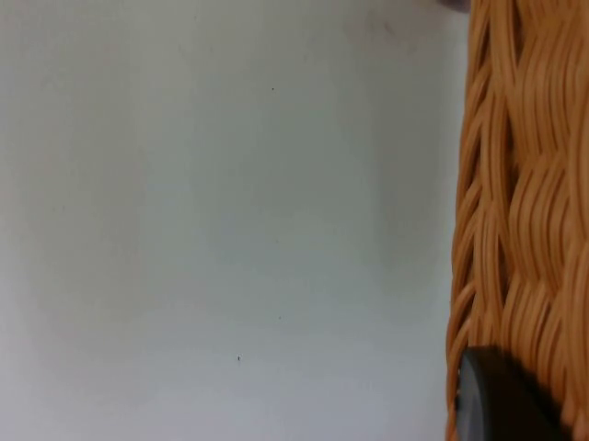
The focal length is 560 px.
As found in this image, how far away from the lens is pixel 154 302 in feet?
0.862

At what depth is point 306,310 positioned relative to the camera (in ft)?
0.972

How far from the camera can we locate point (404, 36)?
30.7 centimetres

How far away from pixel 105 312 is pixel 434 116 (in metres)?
0.203

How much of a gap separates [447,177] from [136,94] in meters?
0.178

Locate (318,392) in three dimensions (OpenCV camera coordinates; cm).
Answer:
(1.1, 8.7, 30.3)

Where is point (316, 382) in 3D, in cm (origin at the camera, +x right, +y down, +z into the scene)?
(1.0, 8.1, 30.2)

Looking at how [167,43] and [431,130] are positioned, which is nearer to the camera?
[167,43]

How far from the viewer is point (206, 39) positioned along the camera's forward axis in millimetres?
262

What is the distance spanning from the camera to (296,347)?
0.970 feet

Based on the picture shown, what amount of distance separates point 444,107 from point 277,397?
0.185m

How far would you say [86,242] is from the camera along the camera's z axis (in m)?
0.248

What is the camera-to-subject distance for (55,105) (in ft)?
0.781

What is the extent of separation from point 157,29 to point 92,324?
13.4cm

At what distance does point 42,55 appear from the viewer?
0.770ft

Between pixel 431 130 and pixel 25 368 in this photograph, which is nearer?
pixel 25 368

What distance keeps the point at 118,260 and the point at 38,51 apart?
9.3 centimetres

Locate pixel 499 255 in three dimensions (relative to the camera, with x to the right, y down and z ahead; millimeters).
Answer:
(45, 6, 126)

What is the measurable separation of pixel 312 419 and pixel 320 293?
68mm

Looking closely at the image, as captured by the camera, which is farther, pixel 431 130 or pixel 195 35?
pixel 431 130

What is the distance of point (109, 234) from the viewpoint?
0.252m
